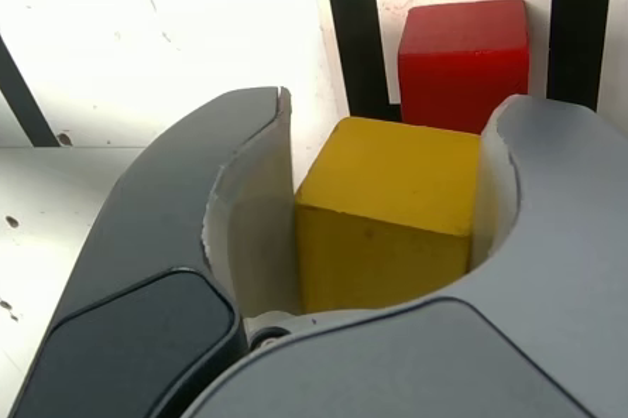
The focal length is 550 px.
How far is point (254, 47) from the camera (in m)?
0.24
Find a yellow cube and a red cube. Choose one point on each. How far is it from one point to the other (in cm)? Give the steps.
Yellow cube: pixel (384, 201), depth ≈ 11.5 cm
Red cube: pixel (462, 51), depth ≈ 17.2 cm
Offset across the image ≈ 5.3 cm
Depth offset = 17.2 - 11.5 = 5.7 cm
Straight-line distance = √(offset across the image² + depth offset²) = √(5.3² + 5.7²) = 7.8 cm
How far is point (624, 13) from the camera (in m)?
0.19
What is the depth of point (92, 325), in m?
0.07
